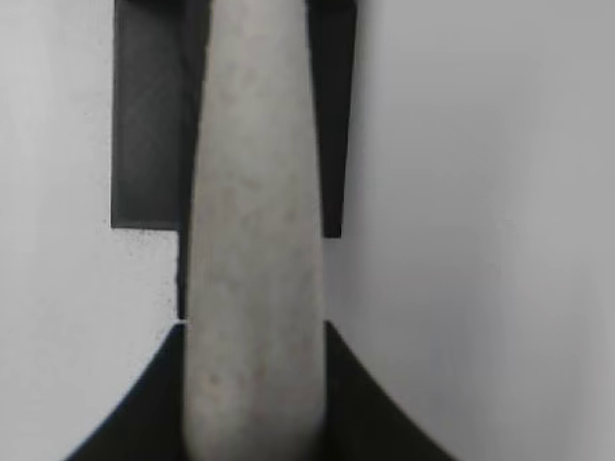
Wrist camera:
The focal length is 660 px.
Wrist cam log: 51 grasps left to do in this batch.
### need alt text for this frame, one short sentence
A long pale grey object in front of flat black pieces on a whitish surface.

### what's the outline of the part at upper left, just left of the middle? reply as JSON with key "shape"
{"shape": "rectangular"}

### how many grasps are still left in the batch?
51 grasps

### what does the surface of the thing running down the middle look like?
mottled, with faint blotches

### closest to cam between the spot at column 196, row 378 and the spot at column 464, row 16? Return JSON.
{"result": "spot at column 196, row 378"}

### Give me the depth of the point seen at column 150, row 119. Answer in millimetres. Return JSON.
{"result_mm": 219}

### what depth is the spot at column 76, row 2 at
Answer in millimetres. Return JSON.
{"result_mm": 215}

